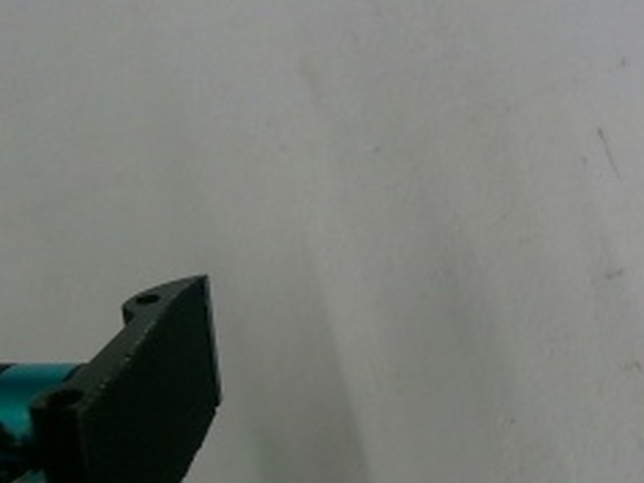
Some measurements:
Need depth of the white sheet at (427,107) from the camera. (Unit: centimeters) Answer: 18.0 cm
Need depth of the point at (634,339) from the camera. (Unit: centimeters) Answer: 16.2 cm
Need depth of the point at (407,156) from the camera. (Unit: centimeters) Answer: 17.6 cm
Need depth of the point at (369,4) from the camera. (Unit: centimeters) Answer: 19.0 cm
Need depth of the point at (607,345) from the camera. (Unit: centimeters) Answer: 16.2 cm
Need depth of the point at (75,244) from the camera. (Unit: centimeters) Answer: 16.9 cm
